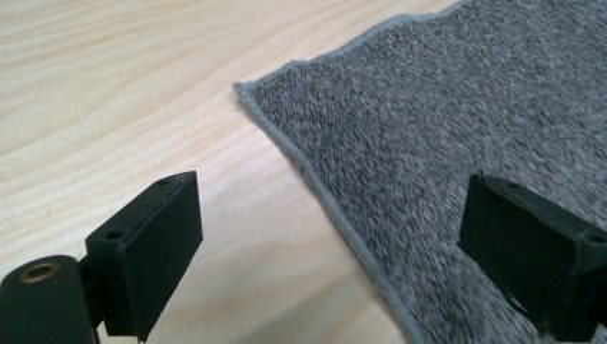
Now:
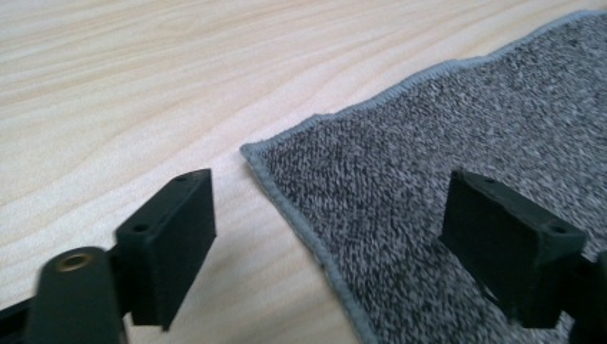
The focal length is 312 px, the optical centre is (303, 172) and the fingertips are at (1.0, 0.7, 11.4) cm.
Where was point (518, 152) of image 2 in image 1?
[461, 85]
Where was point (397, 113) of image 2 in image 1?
[361, 58]
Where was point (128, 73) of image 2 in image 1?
[134, 35]
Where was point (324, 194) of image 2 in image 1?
[302, 119]
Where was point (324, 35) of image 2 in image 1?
[299, 0]
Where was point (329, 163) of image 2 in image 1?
[305, 94]
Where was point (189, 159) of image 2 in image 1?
[192, 99]
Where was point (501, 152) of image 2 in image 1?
[447, 85]
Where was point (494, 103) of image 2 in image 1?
[442, 49]
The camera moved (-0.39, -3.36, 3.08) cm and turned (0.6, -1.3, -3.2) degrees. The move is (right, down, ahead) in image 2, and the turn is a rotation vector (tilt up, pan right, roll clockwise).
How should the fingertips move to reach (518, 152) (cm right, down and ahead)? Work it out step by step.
Same point in image 1: (461, 85)
Lens distortion: small
Without the rotation = (461, 85) rotated by (-0.6, 1.3, 3.2) degrees = (474, 97)
Shift in y = 97 − 152 = -55 px
Pixels from centre = 97 − 172 = -75 px
Depth = (focal length × move down − pixels from centre × move ahead) / shift = (312 × (-3.36) − (-75) × 3.08) / (-55) = (-1048.32 − (-231)) / (-55) = -817.32 / (-55) = 14.9 cm
Right of the camera = (x − centre x) × depth / focal length = (518 − 303) × 14.9 / 312 = 10.3 cm
Down from the camera = (y − centre y) × depth / focal length = (152 − 172) × 14.9 / 312 = -1.0 cm
Offset = (right, down, depth) − fingertips = (10.3, -1.0, 14.9) − (1.0, 0.7, 11.4) = (9.3, -1.7, 3.5) cm
Between the fingers? no
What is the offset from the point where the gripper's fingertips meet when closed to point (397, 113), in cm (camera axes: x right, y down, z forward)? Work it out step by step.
Same point in image 1: (361, 58)
Lens distortion: small
Without the rotation = (361, 58) rotated by (-0.6, 1.3, 3.2) degrees = (374, 65)
Shift in y = 65 − 113 = -48 px
Pixels from centre = 65 − 172 = -107 px
Depth = (focal length × move down − pixels from centre × move ahead) / shift = (312 × (-3.36) − (-107) × 3.08) / (-48) = (-1048.32 − (-329.56)) / (-48) = -718.76 / (-48) = 15.0 cm
Right of the camera = (x − centre x) × depth / focal length = (397 − 303) × 15.0 / 312 = 4.5 cm
Down from the camera = (y − centre y) × depth / focal length = (113 − 172) × 15.0 / 312 = -2.8 cm
Offset = (right, down, depth) − fingertips = (4.5, -2.8, 15.0) − (1.0, 0.7, 11.4) = (3.5, -3.5, 3.6) cm
Between the fingers? no
